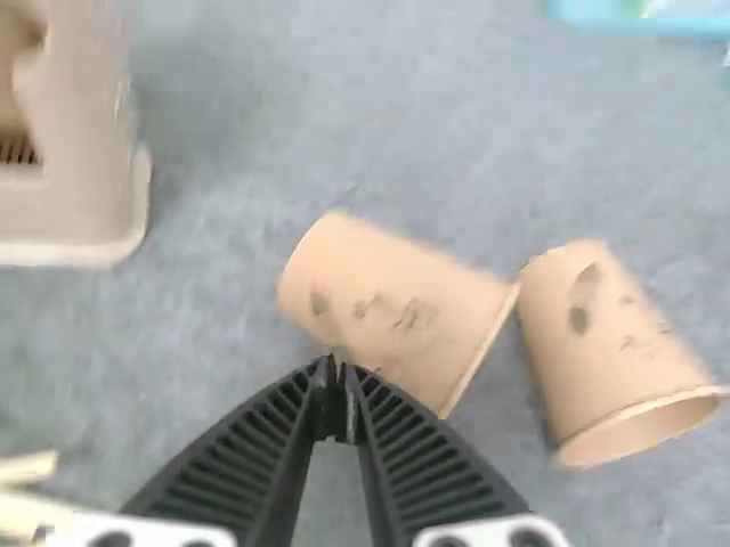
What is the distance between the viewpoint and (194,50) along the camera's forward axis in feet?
1.063

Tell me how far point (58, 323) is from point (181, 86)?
0.158 m

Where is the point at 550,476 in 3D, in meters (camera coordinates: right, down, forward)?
(0.082, 0.096, 0.243)

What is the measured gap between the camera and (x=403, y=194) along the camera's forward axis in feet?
1.006

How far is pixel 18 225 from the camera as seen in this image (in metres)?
0.219

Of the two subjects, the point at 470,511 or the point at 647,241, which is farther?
the point at 647,241

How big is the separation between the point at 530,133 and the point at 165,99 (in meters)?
0.238

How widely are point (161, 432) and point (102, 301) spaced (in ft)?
0.221

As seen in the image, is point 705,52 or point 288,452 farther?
point 705,52

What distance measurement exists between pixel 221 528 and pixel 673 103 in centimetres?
47.1

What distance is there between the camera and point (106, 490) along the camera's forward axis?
0.199 m

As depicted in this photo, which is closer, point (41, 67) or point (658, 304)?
point (41, 67)

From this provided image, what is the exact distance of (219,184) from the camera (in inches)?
10.99

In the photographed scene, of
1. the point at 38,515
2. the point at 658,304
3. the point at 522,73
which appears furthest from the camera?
the point at 522,73

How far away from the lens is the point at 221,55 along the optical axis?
1.074 ft

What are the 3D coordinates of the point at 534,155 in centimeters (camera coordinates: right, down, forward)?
(10.8, -8.1, 35.1)

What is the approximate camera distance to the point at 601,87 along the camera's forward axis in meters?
0.408

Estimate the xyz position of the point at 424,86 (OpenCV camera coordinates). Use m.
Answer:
(0.034, -0.131, 0.358)

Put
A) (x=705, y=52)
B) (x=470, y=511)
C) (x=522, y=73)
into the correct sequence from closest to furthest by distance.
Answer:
1. (x=470, y=511)
2. (x=522, y=73)
3. (x=705, y=52)

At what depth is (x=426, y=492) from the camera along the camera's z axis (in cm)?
8.3

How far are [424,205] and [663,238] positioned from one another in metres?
0.166

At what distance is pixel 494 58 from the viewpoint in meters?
0.393
